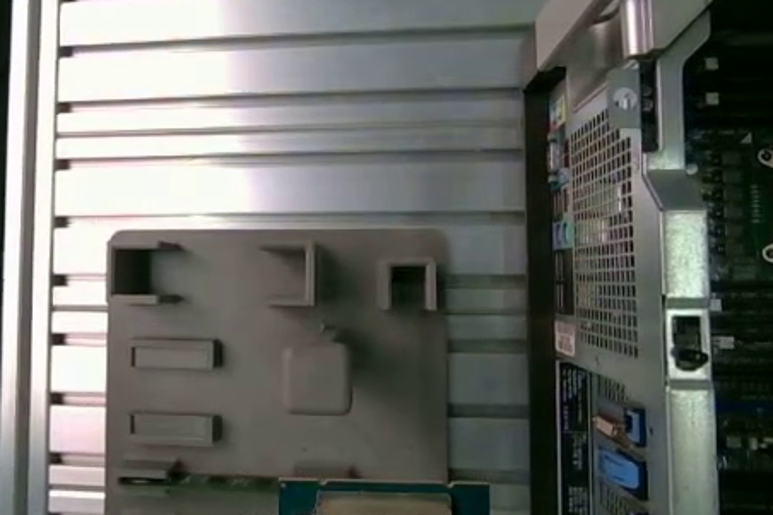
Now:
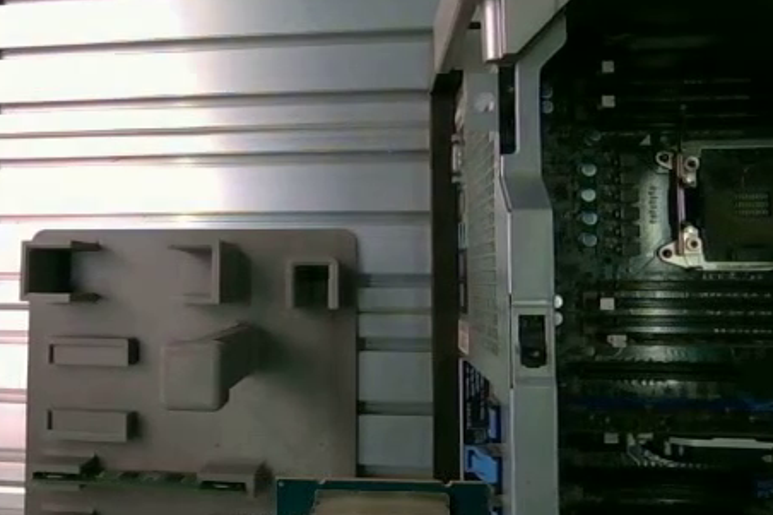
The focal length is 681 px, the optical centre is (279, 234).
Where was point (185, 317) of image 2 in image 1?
[269, 319]
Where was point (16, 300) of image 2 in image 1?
[97, 301]
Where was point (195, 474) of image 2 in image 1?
[278, 478]
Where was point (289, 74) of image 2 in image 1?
[371, 72]
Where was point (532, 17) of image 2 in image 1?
[681, 12]
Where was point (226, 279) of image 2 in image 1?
[318, 280]
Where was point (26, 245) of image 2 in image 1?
[111, 245]
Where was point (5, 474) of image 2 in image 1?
[83, 479]
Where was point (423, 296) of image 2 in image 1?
[513, 297]
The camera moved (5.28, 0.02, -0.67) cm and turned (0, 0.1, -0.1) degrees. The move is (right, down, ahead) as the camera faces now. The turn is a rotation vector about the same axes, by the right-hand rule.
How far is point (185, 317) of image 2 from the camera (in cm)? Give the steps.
Match in image 1: (269, 319)
Lens distortion: small
With the camera's turn undone = (269, 319) rotated by (0, -0.1, 0.1) degrees = (268, 319)
Parallax in x = 268 − 185 = 83 px
Pixels from centre = 268 − 279 = -11 px
Depth = (focal length × move right − pixels from centre × move ahead) ÷ parallax = (681 × 5.28 − (-11) × (-0.67)) ÷ 83 = (3595.68 − 7.37) ÷ 83 = 3588.31 ÷ 83 = 43.2 cm
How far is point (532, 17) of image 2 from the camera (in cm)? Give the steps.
Match in image 1: (681, 12)
Lens distortion: small
With the camera's turn undone = (681, 12) rotated by (0, -0.1, 0.1) degrees = (680, 13)
Parallax in x = 680 − 532 = 148 px
Pixels from centre = 680 − 279 = 401 px
Depth = (focal length × move right − pixels from centre × move ahead) ÷ parallax = (681 × 5.28 − 401 × (-0.67)) ÷ 148 = (3595.68 − (-268.67)) ÷ 148 = 3864.35 ÷ 148 = 26.1 cm
